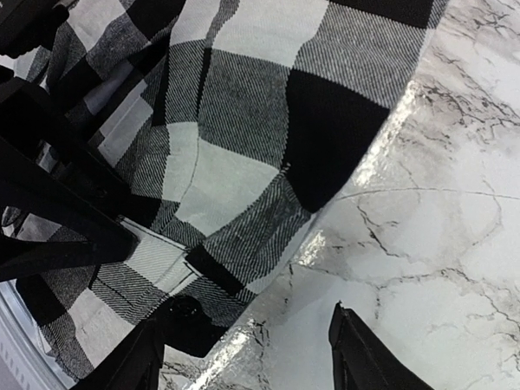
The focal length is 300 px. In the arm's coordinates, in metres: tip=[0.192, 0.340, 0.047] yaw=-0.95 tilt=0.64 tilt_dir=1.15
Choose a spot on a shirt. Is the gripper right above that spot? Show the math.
Shirt: at (252, 89)
Where the gripper would land: (268, 303)
Error right in the image ≈ 0.002 m
Error up in the image ≈ 0.087 m
Image right, in the arm's axes = (cos(yaw), sin(yaw)) = (cos(-0.95), sin(-0.95)) = (0.582, -0.813)
Image up, in the arm's axes = (-sin(yaw), cos(yaw)) = (0.813, 0.582)
Move = error right * image right + error up * image up = 0.002 * (0.582, -0.813) + 0.087 * (0.813, 0.582) = (0.072, 0.049) m
Target = tip + move = (0.192, 0.340) + (0.072, 0.049) = (0.264, 0.389) m
Length of the move = sqrt(0.072^2 + 0.049^2) = 0.087 m
Lined up (within 0.02 m)? 0.087 >= 0.02, so no
